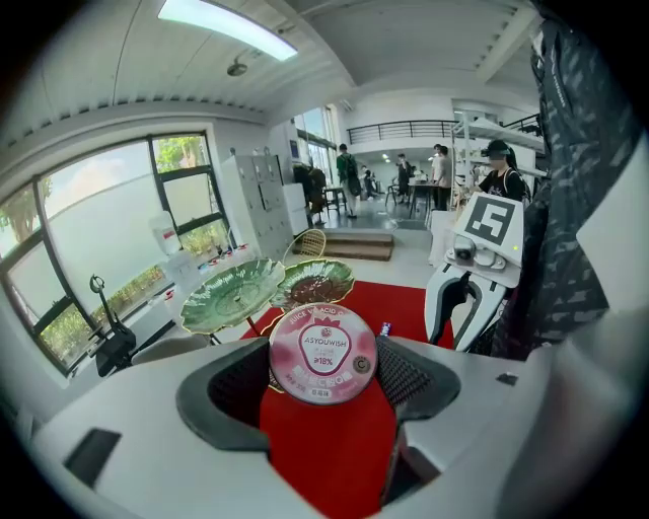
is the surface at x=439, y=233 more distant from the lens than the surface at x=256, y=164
no
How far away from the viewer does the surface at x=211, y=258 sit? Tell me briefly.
Somewhere near 7.8 feet.
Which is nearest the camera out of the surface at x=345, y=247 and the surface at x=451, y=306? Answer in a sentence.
The nearer one is the surface at x=451, y=306.
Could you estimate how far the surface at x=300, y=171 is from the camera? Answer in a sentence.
I'd estimate 10.1 feet.
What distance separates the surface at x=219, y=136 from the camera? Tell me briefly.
Close to 5.9 feet.
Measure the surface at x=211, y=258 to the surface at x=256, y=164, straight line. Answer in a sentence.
It's about 5.8 feet.
